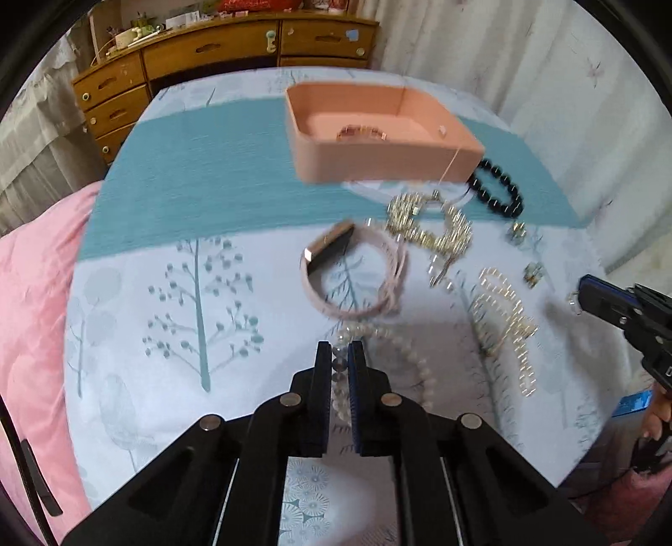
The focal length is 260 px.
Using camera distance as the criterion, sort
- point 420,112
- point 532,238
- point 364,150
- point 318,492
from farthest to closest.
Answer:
point 420,112
point 532,238
point 364,150
point 318,492

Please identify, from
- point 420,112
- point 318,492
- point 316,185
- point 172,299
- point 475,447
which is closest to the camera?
point 475,447

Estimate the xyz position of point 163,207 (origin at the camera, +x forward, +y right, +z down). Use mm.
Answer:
(179, -147, -66)

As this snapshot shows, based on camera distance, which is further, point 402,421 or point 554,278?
point 554,278

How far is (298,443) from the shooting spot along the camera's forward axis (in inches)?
2.70

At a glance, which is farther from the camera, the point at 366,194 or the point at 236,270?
the point at 366,194

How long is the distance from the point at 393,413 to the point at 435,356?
9.8 centimetres

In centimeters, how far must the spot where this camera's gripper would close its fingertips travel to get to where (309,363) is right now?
2.5

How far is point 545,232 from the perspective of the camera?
23.6 cm

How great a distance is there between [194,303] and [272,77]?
0.372m

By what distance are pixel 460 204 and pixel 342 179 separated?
11.8 centimetres

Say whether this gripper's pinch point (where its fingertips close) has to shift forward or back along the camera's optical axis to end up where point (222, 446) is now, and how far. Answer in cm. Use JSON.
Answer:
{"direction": "back", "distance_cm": 6.9}

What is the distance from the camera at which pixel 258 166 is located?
208mm

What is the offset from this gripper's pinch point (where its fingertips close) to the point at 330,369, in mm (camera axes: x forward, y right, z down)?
(-32, -2, -1)

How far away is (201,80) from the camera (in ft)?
0.965

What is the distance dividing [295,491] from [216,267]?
15.2 centimetres

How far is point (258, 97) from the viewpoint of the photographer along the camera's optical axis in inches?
10.56

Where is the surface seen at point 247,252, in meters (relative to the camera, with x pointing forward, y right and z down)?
(0.171, -0.060, -0.022)

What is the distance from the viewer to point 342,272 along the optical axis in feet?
0.571

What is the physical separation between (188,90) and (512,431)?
58.2 cm

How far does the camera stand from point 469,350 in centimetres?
16.2

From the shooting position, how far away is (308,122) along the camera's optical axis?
243 mm

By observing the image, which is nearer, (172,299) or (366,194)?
(172,299)

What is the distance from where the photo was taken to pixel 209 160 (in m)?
0.206

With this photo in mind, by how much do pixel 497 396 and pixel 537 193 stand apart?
0.989 feet

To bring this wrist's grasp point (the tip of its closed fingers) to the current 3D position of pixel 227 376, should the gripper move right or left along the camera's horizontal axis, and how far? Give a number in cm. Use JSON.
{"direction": "left", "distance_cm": 6.3}

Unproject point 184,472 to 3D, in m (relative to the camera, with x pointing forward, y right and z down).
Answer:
(0.049, -0.042, 0.052)
